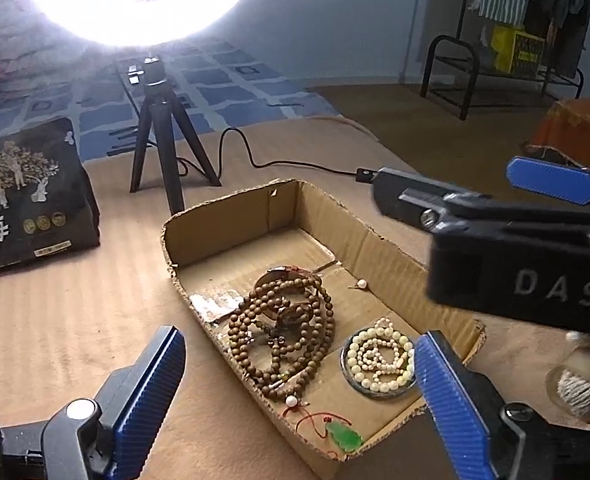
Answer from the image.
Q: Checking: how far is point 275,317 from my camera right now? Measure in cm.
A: 32.2 cm.
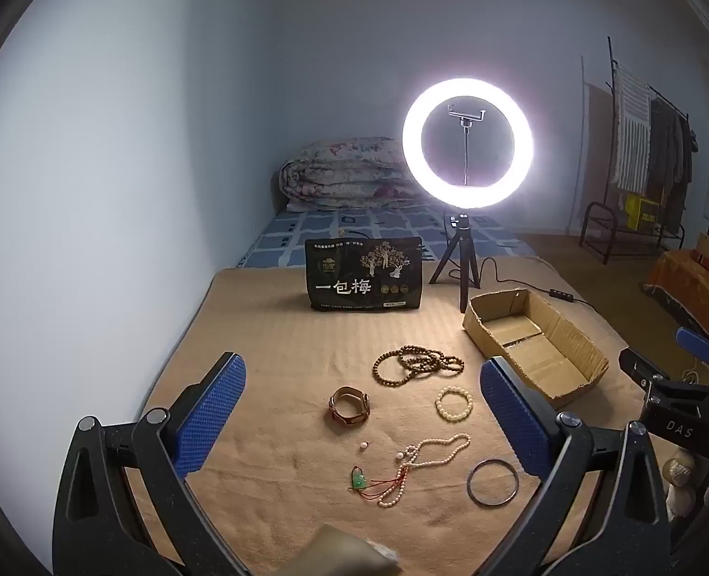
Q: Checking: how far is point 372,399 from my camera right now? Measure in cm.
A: 40.4 cm.
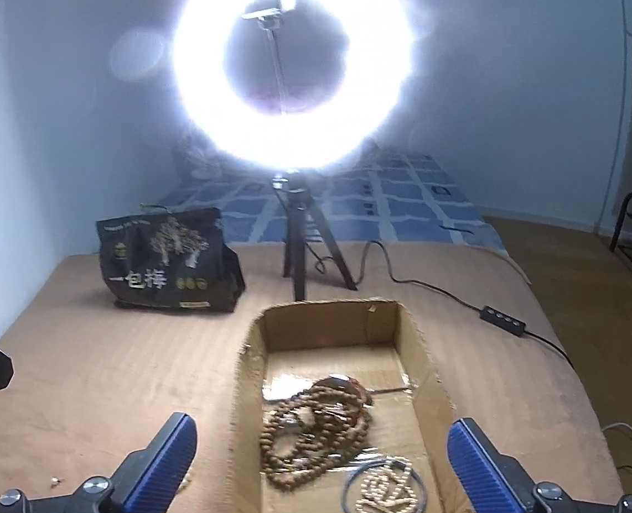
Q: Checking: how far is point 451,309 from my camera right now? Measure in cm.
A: 45.9 cm.
